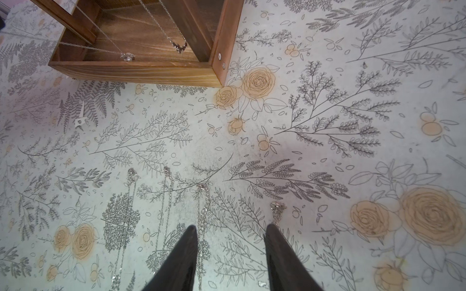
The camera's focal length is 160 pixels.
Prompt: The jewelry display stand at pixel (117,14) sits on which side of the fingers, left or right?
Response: left

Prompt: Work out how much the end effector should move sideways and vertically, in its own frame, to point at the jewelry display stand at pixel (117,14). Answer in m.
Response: left: 0.208 m and up: 0.152 m

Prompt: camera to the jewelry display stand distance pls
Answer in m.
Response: 0.293 m

